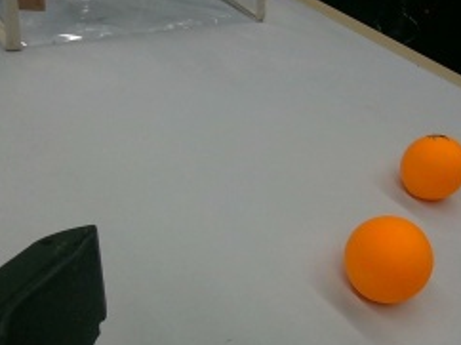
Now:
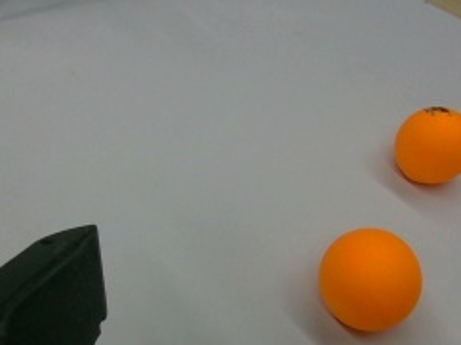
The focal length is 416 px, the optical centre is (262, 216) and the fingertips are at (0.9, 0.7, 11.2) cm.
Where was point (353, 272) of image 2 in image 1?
[376, 249]
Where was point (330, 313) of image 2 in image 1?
[353, 289]
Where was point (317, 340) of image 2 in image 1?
[341, 310]
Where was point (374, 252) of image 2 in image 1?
[394, 233]
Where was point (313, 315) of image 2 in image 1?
[337, 291]
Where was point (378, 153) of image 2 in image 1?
[385, 174]
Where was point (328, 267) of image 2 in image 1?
[354, 246]
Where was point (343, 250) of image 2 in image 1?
[367, 232]
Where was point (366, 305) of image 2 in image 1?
[388, 275]
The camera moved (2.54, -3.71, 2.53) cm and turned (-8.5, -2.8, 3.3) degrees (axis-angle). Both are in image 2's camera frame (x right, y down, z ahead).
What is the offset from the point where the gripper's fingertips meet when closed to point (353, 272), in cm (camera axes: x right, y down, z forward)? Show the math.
Match in image 1: (376, 249)
Lens distortion: small
Corrected for the turn = (376, 249) rotated by (8.5, 2.8, -3.3) degrees = (398, 180)
Disparity in y = 180 − 272 = -92 px
Pixels from centre = 180 − 216 = -36 px
Depth = (focal length × move down − pixels from centre × move ahead) / disparity = (416 × (-3.71) − (-36) × 2.53) / (-92) = (-1543.36 − (-91.08)) / (-92) = -1452.28 / (-92) = 15.8 cm
Right of the camera = (x − centre x) × depth / focal length = (353 − 262) × 15.8 / 416 = 3.5 cm
Down from the camera = (y − centre y) × depth / focal length = (272 − 216) × 15.8 / 416 = 2.1 cm
Offset = (right, down, depth) − fingertips = (3.5, 2.1, 15.8) − (0.9, 0.7, 11.2) = (2.6, 1.4, 4.6) cm
Between the fingers? no
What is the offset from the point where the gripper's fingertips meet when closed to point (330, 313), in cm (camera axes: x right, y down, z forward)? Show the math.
Match in image 1: (353, 289)
Lens distortion: small
Corrected for the turn = (353, 289) rotated by (8.5, 2.8, -3.3) degrees = (375, 221)
Disparity in y = 221 − 313 = -92 px
Pixels from centre = 221 − 216 = 5 px
Depth = (focal length × move down − pixels from centre × move ahead) / disparity = (416 × (-3.71) − 5 × 2.53) / (-92) = (-1543.36 − 12.65) / (-92) = -1556.01 / (-92) = 16.9 cm
Right of the camera = (x − centre x) × depth / focal length = (330 − 262) × 16.9 / 416 = 2.8 cm
Down from the camera = (y − centre y) × depth / focal length = (313 − 216) × 16.9 / 416 = 3.9 cm
Offset = (right, down, depth) − fingertips = (2.8, 3.9, 16.9) − (0.9, 0.7, 11.2) = (1.9, 3.2, 5.7) cm
Between the fingers? no
